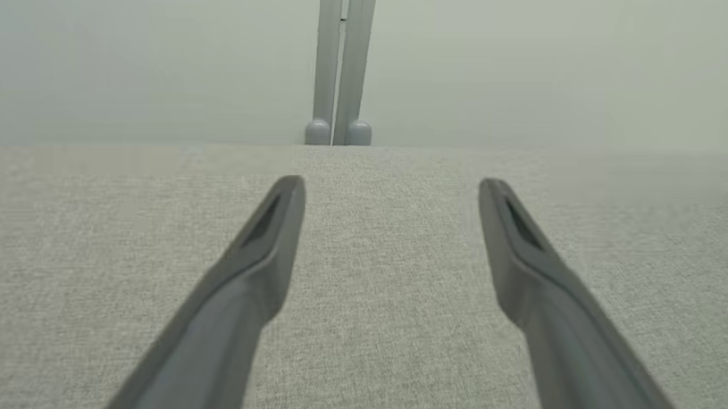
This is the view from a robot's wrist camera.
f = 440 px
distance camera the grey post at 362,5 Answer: 60.9 centimeters.
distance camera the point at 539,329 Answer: 7.4 centimeters.
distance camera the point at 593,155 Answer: 43.3 centimeters.
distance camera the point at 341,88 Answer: 68.2 centimeters.
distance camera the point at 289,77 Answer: 65.0 centimeters.
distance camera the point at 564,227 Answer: 30.6 centimeters.
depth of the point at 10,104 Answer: 58.6 centimeters.
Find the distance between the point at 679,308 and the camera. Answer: 25.3 centimeters.
